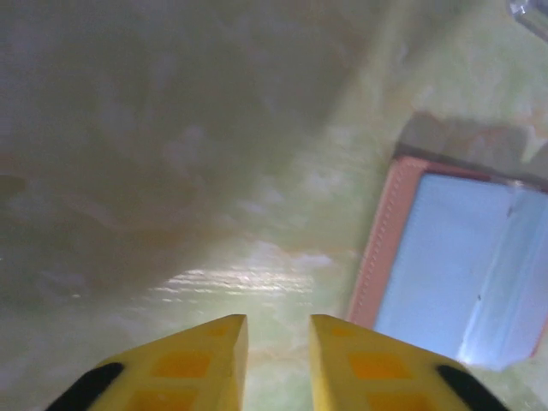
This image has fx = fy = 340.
- What's the z-distance of the open card holder near column 454, row 274 from the camera, in metres? Round it.
= 0.15
- Distance from camera: which is greater, the spot at column 242, row 98 or the spot at column 399, row 119?
= spot at column 399, row 119
- Where along the depth axis is the spot at column 1, row 87, counting from the camera, in metres? Round it.
= 0.08
- Tell me the distance between the open card holder near column 454, row 274 and the spot at column 338, row 328. I need it in metres. Round it.
= 0.09
